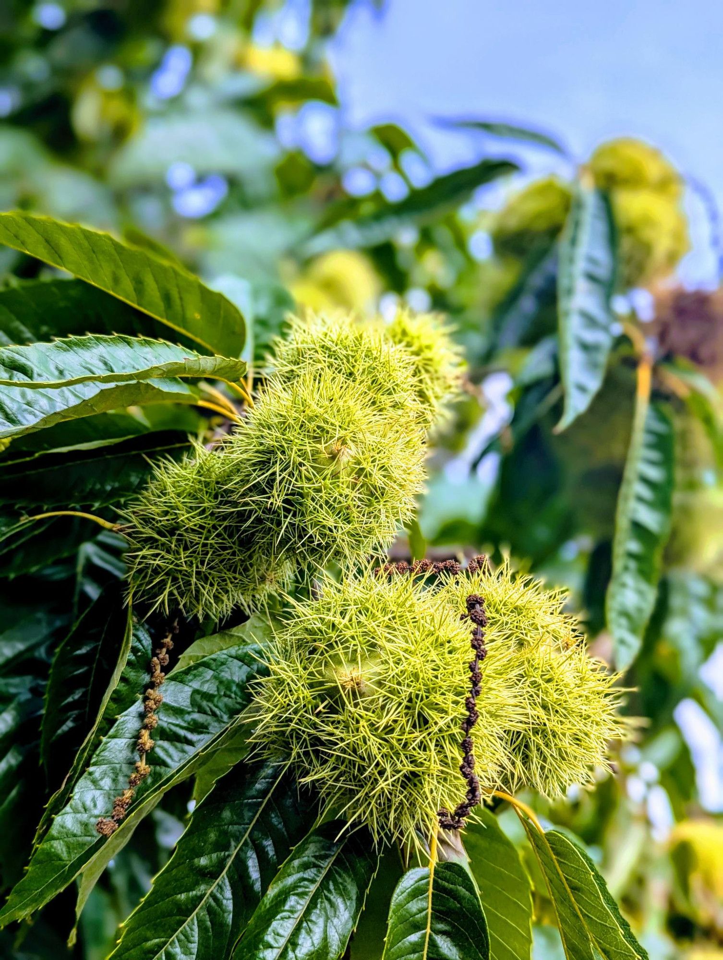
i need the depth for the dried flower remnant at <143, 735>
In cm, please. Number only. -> 28.4
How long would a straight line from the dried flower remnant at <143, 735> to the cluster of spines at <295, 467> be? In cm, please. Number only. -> 7.5
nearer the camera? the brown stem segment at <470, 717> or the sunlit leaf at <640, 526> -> brown stem segment
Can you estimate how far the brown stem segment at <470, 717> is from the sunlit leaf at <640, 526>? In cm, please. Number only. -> 23.4
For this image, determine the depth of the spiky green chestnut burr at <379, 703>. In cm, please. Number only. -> 27.7
